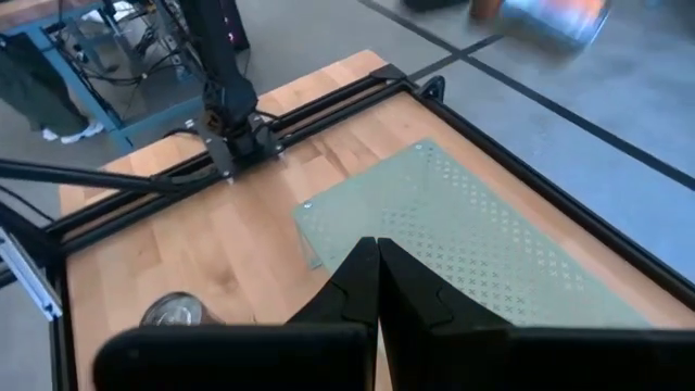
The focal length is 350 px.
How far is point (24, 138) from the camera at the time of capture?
6.946 ft

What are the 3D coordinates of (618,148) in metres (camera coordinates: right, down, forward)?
(1.346, -0.221, 1.722)

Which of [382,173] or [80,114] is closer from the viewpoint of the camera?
[382,173]

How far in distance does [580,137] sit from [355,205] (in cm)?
182.6

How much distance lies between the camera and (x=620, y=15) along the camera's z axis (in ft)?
7.975

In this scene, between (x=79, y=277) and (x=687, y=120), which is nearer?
(x=79, y=277)

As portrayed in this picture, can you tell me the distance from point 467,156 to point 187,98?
168.3 cm

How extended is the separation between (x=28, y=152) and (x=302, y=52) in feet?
5.837

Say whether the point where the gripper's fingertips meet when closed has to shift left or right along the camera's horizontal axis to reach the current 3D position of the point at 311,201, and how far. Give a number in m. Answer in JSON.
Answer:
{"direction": "left", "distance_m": 0.053}

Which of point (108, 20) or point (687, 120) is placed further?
point (108, 20)

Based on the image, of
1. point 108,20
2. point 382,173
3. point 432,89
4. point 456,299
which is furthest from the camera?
point 108,20

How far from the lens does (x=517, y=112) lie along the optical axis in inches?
76.12

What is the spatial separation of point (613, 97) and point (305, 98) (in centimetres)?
199.0

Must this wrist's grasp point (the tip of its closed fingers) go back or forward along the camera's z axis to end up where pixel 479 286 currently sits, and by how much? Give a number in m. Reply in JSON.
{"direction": "forward", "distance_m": 0.244}

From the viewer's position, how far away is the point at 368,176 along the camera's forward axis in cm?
45.5

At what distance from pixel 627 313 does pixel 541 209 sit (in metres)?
0.252

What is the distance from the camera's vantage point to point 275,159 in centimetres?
68.4

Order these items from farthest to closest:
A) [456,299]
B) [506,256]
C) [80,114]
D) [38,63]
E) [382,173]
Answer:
1. [80,114]
2. [38,63]
3. [382,173]
4. [506,256]
5. [456,299]

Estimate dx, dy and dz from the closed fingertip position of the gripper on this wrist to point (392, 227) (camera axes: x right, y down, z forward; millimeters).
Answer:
(43, 21, 296)

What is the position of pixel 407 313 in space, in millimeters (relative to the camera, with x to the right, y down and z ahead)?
(12, 24, 70)

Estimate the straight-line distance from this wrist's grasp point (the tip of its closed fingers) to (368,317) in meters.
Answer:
0.049

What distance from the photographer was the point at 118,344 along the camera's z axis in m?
0.034

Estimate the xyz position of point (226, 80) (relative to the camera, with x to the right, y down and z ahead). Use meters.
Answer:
(-0.186, -0.175, 0.548)

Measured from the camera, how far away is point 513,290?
0.347 meters

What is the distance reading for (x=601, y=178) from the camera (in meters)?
1.618

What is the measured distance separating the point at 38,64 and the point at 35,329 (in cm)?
131.4

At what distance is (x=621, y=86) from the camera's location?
1.990 meters
